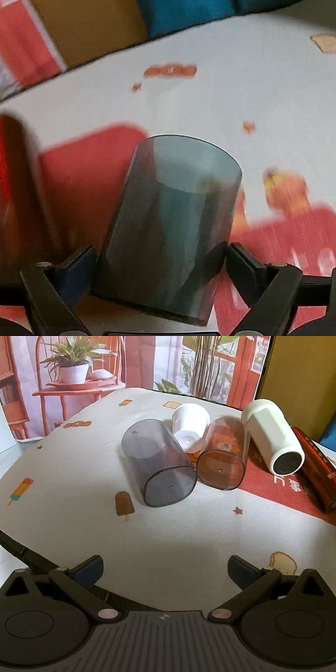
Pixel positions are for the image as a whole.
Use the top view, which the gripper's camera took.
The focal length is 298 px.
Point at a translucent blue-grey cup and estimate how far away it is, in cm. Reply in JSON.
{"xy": [176, 221], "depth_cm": 11.2}
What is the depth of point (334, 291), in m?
0.070
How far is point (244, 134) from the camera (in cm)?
21.3
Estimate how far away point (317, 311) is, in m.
0.123
